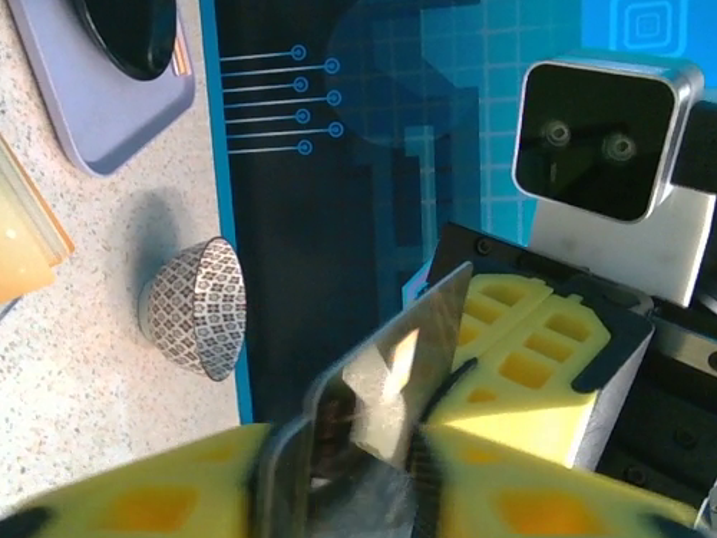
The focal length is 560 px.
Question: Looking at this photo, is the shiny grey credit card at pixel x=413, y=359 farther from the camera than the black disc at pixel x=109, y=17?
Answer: no

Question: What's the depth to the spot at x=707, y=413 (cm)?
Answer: 15.9

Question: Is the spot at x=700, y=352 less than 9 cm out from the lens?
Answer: no

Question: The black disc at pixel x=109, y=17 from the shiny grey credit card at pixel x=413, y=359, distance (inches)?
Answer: 14.9

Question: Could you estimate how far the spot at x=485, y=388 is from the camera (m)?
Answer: 0.122

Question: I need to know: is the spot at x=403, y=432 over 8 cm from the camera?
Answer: yes

